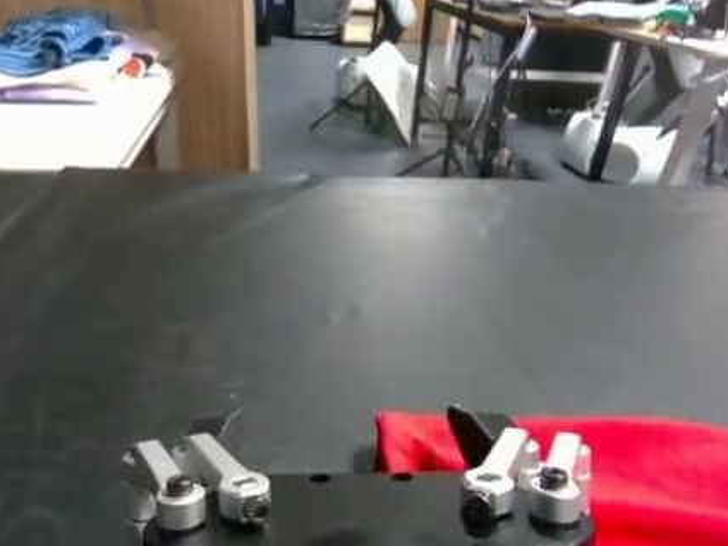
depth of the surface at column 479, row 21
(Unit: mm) Approximately 2167 mm.
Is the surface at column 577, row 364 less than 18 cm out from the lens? no
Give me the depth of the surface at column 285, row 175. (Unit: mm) It's 526 mm away.
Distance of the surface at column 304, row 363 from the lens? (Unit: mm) I'd say 305 mm.
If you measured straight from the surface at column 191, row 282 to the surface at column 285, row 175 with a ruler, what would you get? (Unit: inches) Close to 7.6 in.
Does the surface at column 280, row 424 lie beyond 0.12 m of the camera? yes
